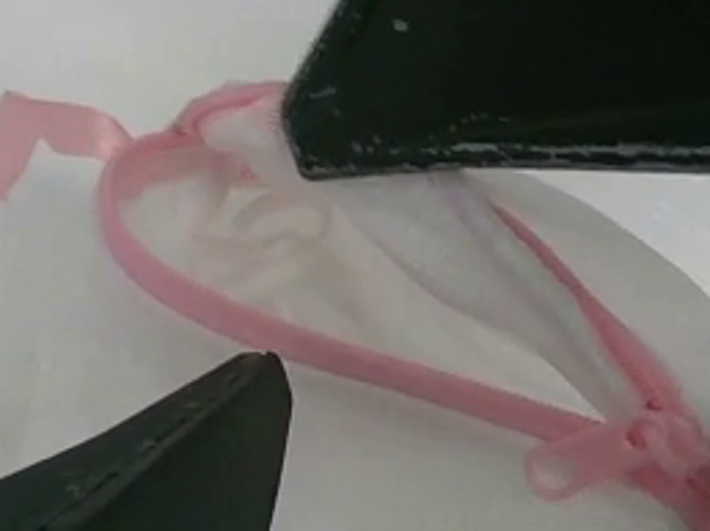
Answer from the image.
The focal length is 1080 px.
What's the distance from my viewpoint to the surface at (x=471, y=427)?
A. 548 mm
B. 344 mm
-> B
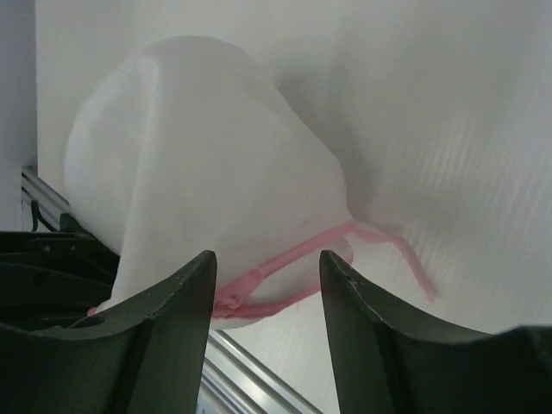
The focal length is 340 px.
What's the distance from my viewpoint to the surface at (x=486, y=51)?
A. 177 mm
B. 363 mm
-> A
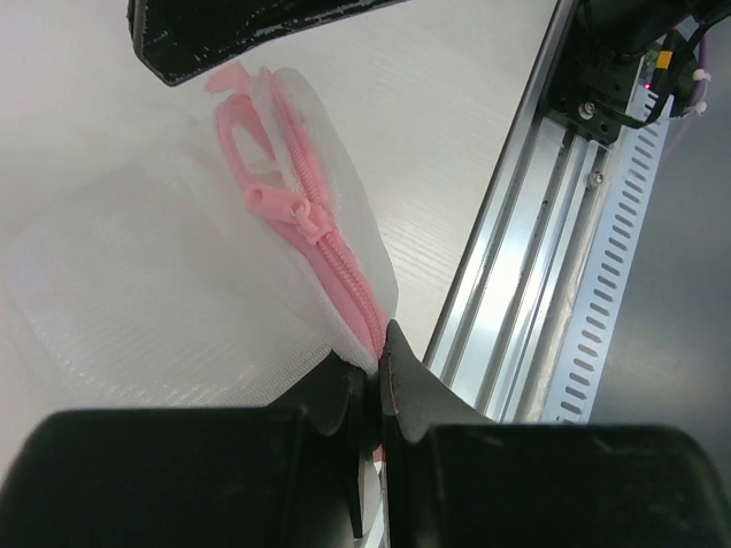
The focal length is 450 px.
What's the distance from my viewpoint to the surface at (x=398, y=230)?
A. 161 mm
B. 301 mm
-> B
